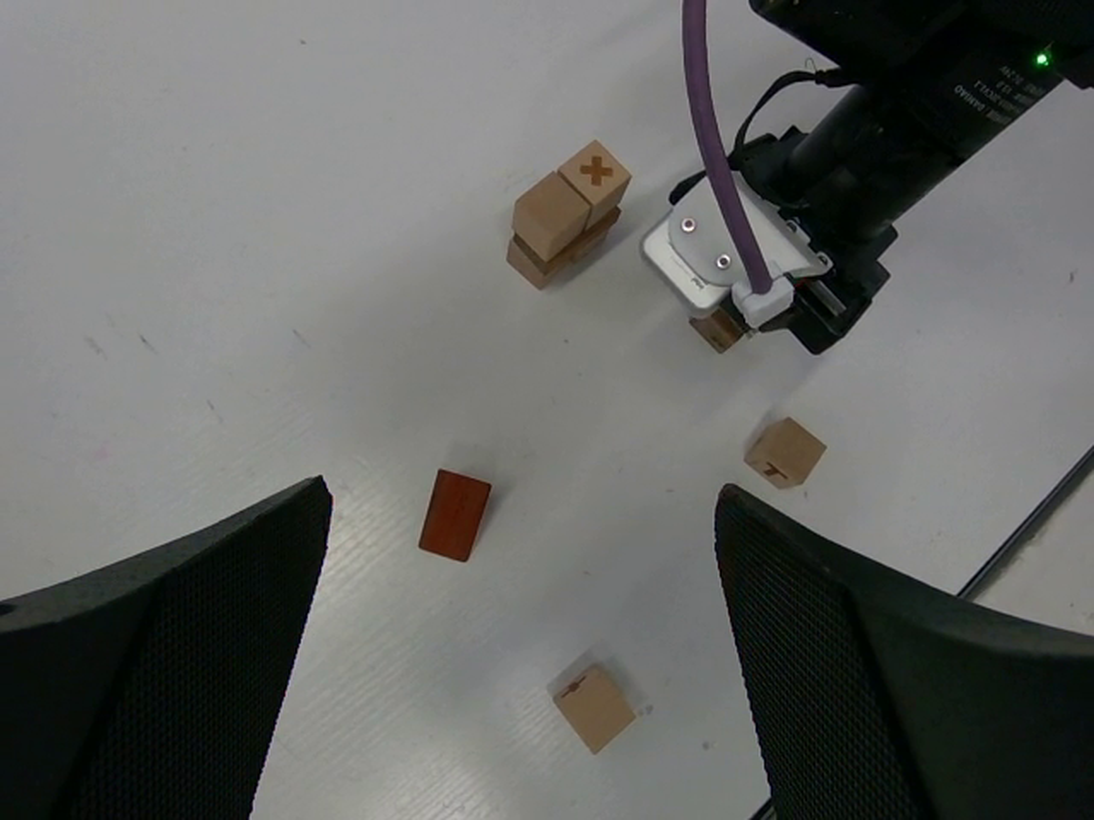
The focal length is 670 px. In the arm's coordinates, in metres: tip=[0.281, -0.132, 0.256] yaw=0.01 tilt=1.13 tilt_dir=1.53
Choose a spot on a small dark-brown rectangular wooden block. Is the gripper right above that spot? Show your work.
Small dark-brown rectangular wooden block: at (457, 504)
Going straight down, the gripper lands at: (488, 549)
Error right in the image ≈ -0.019 m
Error up in the image ≈ 0.022 m
Image right, in the arm's axes = (cos(yaw), sin(yaw)) = (cos(0.01), sin(0.01)) = (1.000, 0.010)
Image up, in the arm's axes = (-sin(yaw), cos(yaw)) = (-0.010, 1.000)
Move = error right · image right + error up · image up = -0.019 · (1.000, 0.010) + 0.022 · (-0.010, 1.000) = (-0.019, 0.022) m
Target = tip + move = (0.281, -0.132) + (-0.019, 0.022) = (0.262, -0.110) m
Distance to move = √((-0.019)² + 0.022²) = 0.029 m
Lined up (within 0.02 m)? 0.029 ≥ 0.02, so no
